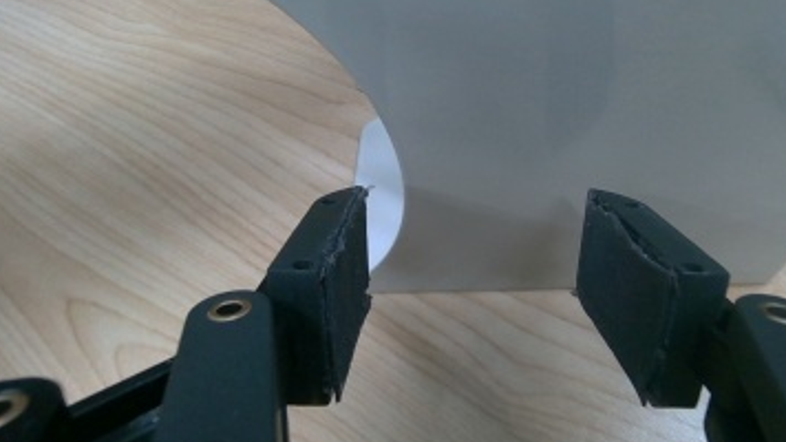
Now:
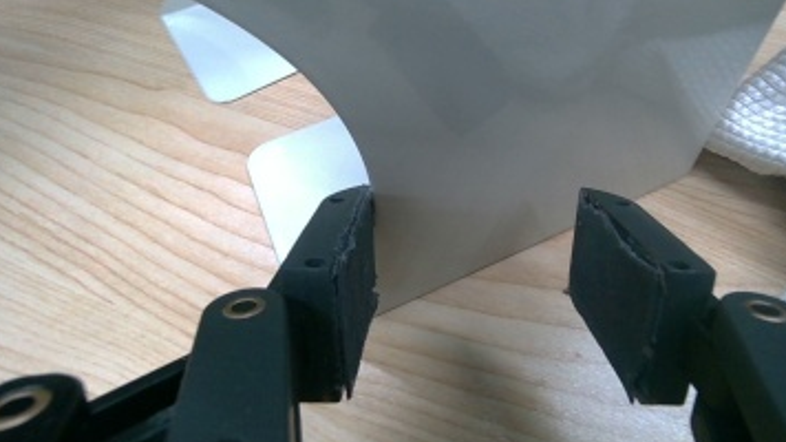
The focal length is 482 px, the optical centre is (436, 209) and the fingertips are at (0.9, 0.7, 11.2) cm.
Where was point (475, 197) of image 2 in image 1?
[753, 269]
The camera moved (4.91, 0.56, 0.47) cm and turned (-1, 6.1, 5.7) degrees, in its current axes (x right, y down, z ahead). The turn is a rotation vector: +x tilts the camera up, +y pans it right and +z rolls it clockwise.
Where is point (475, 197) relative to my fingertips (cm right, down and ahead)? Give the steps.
In image 1: (753, 269)
Lens distortion: small
Corrected for the turn = (753, 269) rotated by (1, -6.1, -5.7) degrees = (687, 230)
Disparity in x = 687 − 475 = 212 px
Pixels from centre = 687 − 436 = 251 px
Depth = (focal length × move right − pixels from centre × move ahead) / disparity = (482 × 4.91 − 251 × 0.47) / 212 = (2366.62 − 117.97) / 212 = 2248.65 / 212 = 10.6 cm
Right of the camera = (x − centre x) × depth / focal length = (475 − 436) × 10.6 / 482 = 0.9 cm
Down from the camera = (y − centre y) × depth / focal length = (197 − 209) × 10.6 / 482 = -0.3 cm
From the fingertips = (right, down, depth) − fingertips = (0.9, -0.3, 10.6) − (0.9, 0.7, 11.2) = (0.0, -1.0, -0.6) cm
Between the fingers? maybe
